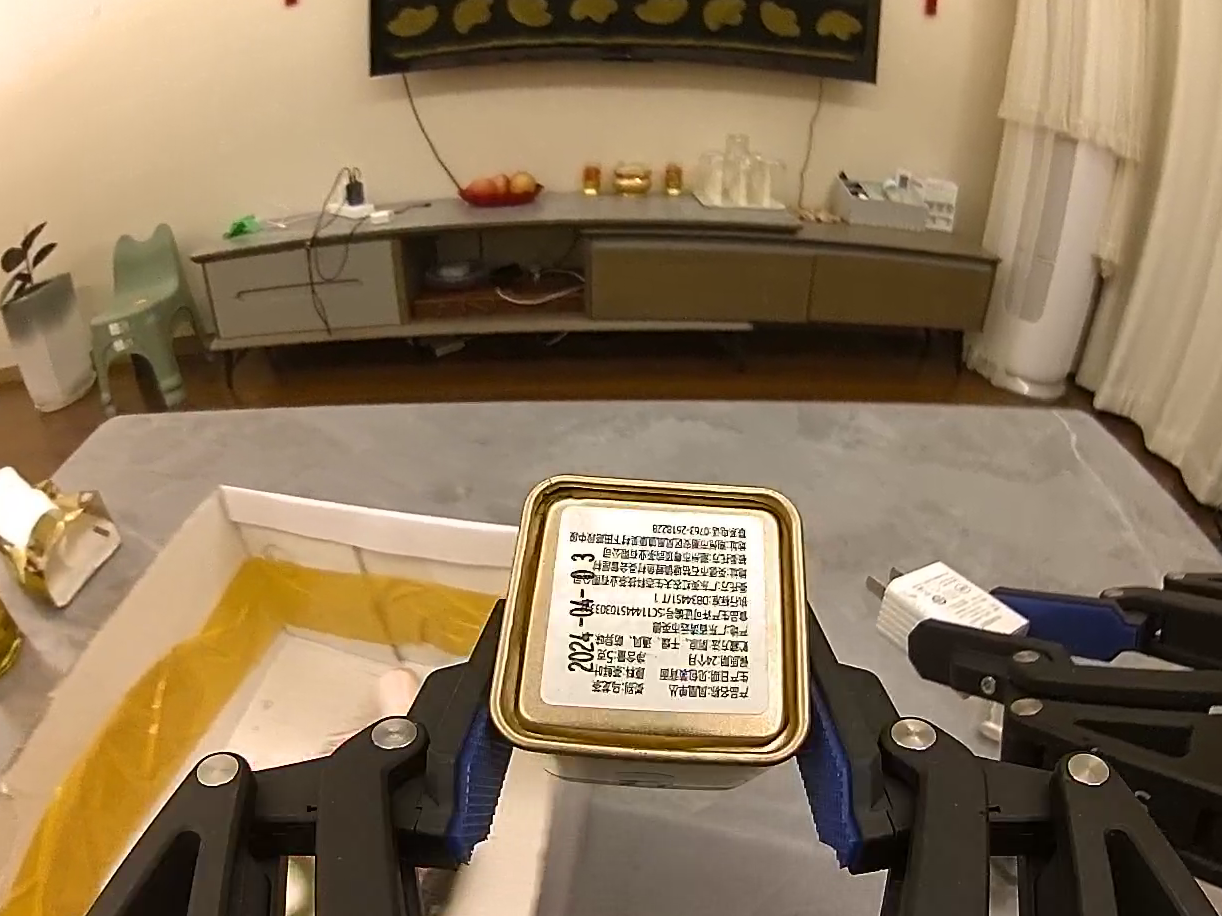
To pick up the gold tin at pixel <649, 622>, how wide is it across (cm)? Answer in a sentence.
The gold tin at pixel <649, 622> is approximately 4.6 centimetres in width.

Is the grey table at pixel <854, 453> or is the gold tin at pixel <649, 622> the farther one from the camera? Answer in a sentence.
Of the grey table at pixel <854, 453> and the gold tin at pixel <649, 622>, the one farther from the camera is the grey table.

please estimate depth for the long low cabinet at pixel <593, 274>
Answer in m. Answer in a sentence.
The distance between the lens and the long low cabinet at pixel <593, 274> is 1.475 metres.

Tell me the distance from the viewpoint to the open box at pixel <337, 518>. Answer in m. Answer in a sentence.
Looking through the camera, the open box at pixel <337, 518> is about 0.277 metres away.

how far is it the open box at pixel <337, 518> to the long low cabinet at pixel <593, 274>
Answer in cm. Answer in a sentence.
The direct distance between the open box at pixel <337, 518> and the long low cabinet at pixel <593, 274> works out to 129.0 centimetres.

